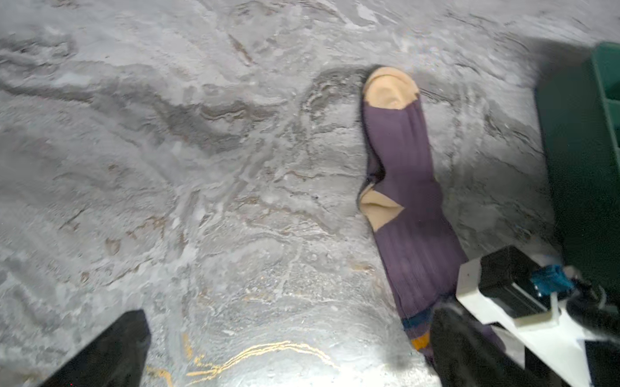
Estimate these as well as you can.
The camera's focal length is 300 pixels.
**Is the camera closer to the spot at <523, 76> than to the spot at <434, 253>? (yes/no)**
No.

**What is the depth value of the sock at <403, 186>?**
35.9 cm.

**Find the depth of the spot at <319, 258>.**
32.8 cm.

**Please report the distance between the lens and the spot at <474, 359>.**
8.5 cm.

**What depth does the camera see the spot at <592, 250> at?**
36.0 cm.

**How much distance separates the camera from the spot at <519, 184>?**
40.0 cm.

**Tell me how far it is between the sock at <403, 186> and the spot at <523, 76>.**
26.1 cm.

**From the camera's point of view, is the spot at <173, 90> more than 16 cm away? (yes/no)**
Yes.

